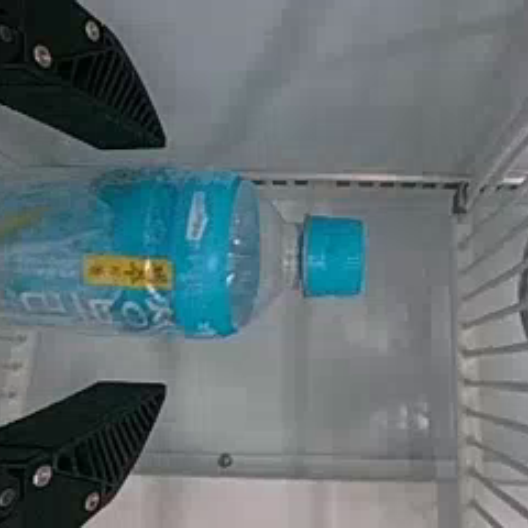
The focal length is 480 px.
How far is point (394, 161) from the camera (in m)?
0.288
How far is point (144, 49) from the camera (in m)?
0.190
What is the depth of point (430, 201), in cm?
33.4
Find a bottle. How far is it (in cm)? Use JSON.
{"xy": [135, 251], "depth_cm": 15.1}
